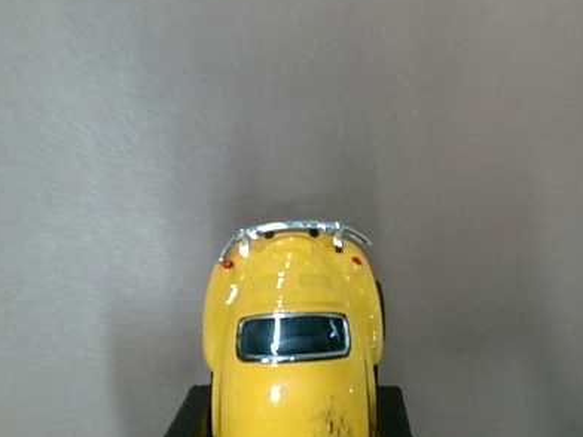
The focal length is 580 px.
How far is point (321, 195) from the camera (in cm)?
20.3
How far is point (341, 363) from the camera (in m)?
0.13
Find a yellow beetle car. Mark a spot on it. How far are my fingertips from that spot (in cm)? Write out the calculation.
Where the fingertips would meet: pixel (294, 417), depth: about 16.4 cm
Yellow beetle car: pixel (293, 333), depth: about 12.9 cm
Ahead = object depth - fingertip depth = 12.9 - 16.4 = -3.5 cm
Right of the fingertips: about 0.2 cm
Down from the fingertips: about -3.2 cm
Distance = sqrt(ahead^2 + right^2 + down^2) = sqrt((-3.5)^2 + 0.2^2 + (-3.2)^2) = 4.7 cm
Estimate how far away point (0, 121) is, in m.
0.19
